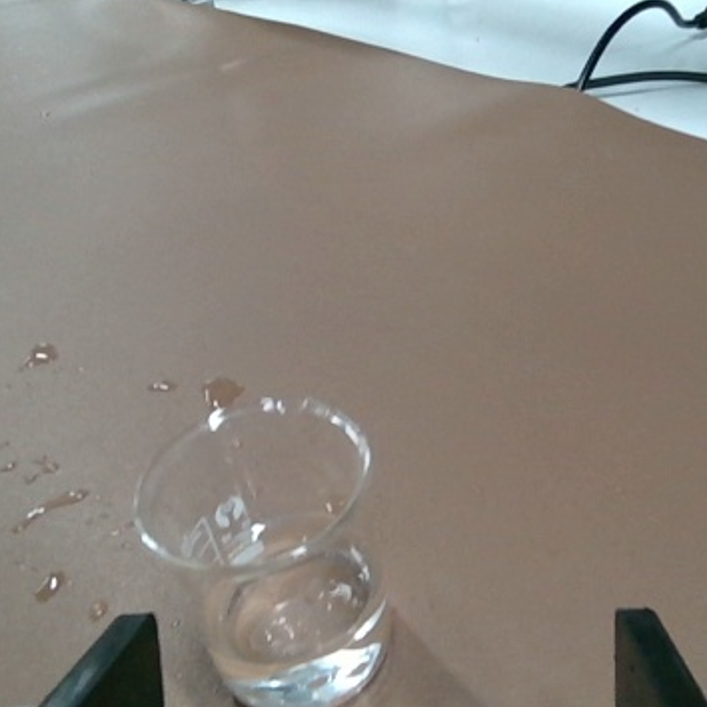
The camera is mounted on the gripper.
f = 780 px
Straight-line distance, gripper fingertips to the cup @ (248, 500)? roughly 72 mm
